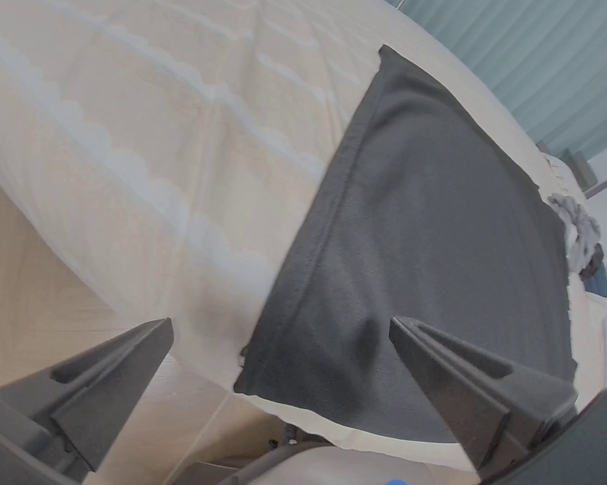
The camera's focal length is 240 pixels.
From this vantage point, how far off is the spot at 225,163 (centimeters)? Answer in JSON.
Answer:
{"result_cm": 11.7}
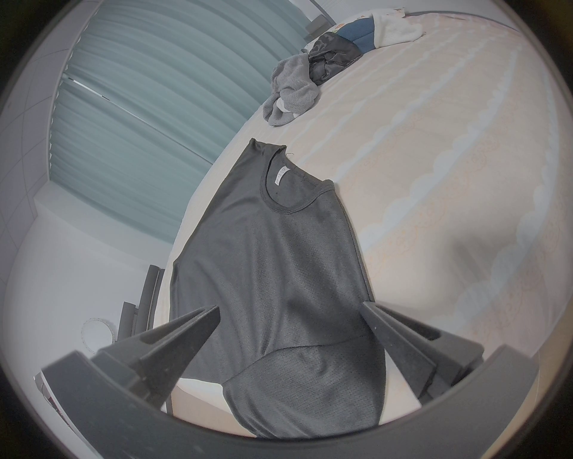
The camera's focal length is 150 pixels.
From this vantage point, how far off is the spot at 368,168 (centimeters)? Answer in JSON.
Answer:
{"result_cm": 13.0}
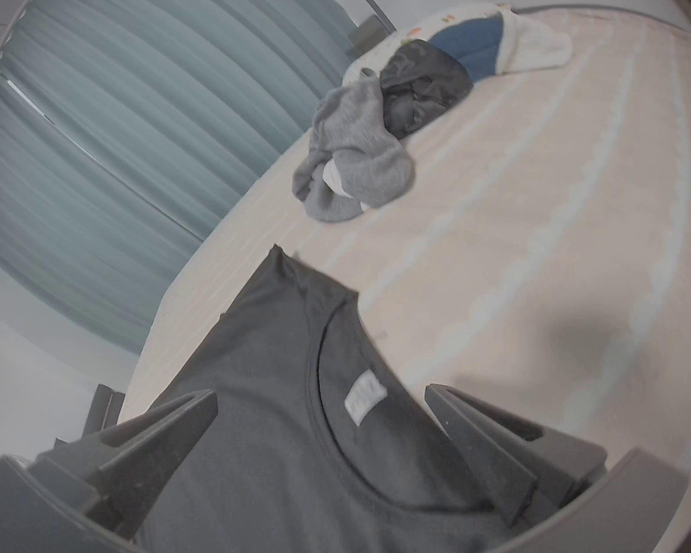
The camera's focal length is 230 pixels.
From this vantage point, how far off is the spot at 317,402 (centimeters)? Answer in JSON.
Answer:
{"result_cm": 14.7}
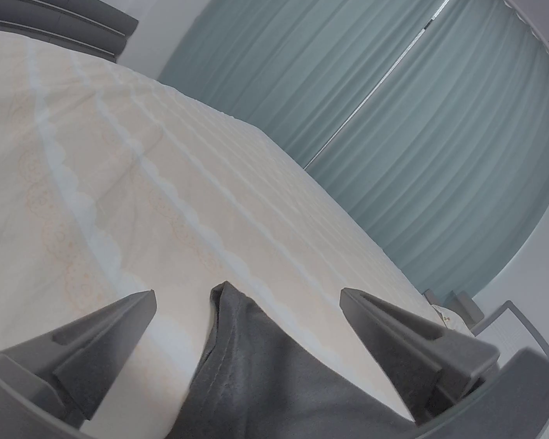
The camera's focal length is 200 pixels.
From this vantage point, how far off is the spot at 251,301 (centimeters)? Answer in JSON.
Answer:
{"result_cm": 13.1}
